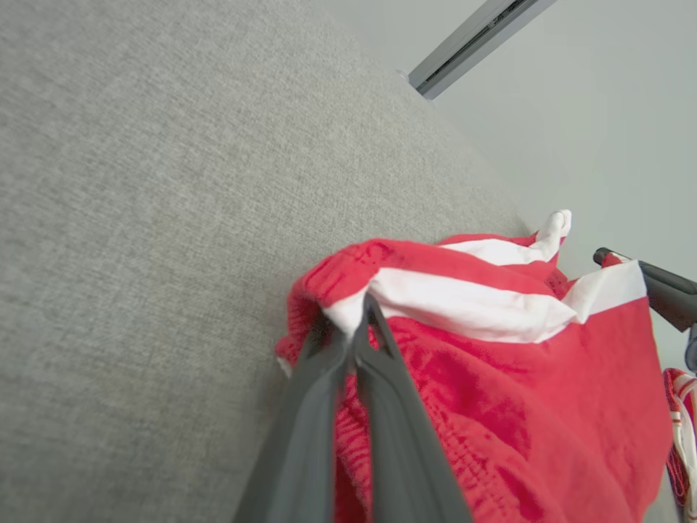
Find out if pixel <356, 182> is farther than 3 inches from the camera
Reply YES or NO.
Answer: YES
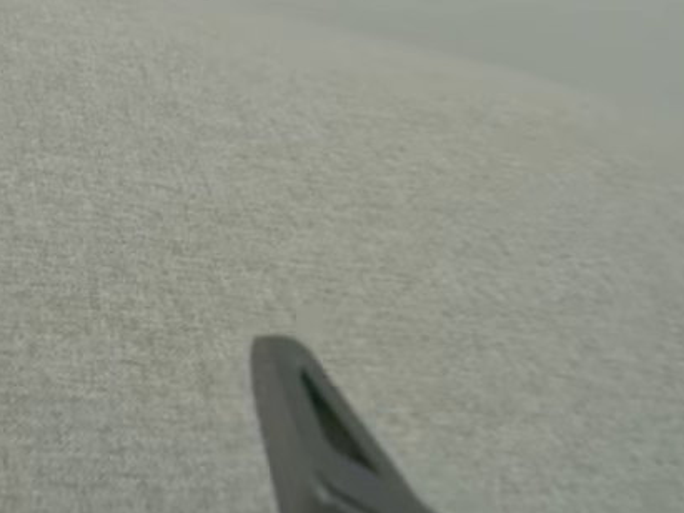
Find out if pixel <455, 249> is farther than 4 inches from the camera
Reply YES or NO.
Answer: YES
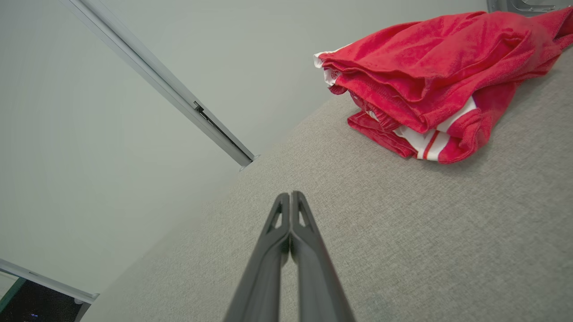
Find out if pixel <114, 85> is farther than 15 inches from the camera
Reply YES or NO.
Answer: YES
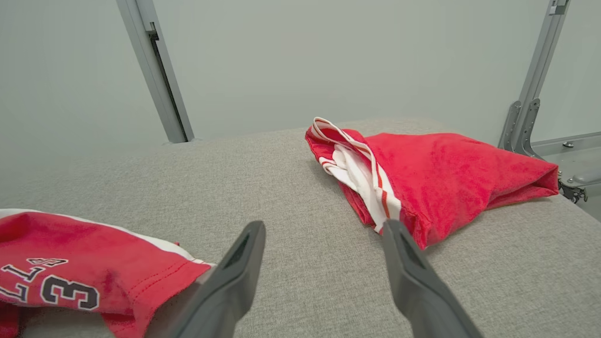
Find out if pixel <427, 244> is farther than 6 inches from the camera
Reply YES or NO.
Answer: YES
